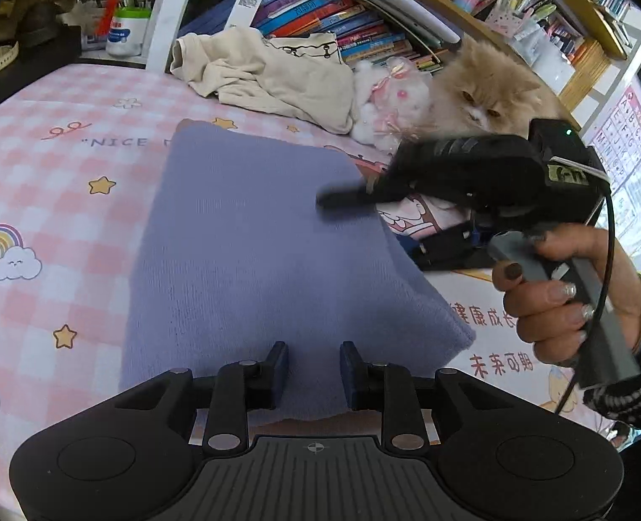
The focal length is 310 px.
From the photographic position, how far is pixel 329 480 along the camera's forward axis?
48mm

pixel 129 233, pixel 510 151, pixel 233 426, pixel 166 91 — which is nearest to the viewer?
pixel 233 426

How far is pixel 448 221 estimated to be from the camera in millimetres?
456

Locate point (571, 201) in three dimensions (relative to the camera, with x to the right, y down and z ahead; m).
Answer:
(0.149, -0.037, 0.140)

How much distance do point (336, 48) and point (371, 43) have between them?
0.08 meters

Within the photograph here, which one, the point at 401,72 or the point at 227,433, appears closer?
the point at 227,433

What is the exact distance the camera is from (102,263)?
17.3 cm

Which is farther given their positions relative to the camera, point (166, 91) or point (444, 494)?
point (166, 91)

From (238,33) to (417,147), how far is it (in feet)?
1.35

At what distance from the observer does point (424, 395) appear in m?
0.09

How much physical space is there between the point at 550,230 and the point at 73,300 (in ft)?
0.96

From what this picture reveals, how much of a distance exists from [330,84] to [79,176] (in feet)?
1.32

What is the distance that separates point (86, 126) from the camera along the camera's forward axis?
253 mm

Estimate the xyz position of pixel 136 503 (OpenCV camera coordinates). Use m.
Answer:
(-0.033, 0.043, 0.036)

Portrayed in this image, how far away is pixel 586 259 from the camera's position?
13.9 cm

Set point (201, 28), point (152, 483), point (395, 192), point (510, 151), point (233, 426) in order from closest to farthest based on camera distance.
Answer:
point (152, 483) → point (233, 426) → point (510, 151) → point (395, 192) → point (201, 28)

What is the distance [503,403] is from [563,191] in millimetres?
137

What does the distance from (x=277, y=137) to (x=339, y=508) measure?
1.363ft

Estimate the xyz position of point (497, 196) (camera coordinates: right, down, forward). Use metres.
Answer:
(0.101, -0.038, 0.156)

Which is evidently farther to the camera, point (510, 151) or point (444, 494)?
point (510, 151)

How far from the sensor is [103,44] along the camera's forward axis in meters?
0.39

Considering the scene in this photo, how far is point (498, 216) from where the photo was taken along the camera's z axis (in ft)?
0.56

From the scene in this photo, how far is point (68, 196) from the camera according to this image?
7.50 inches
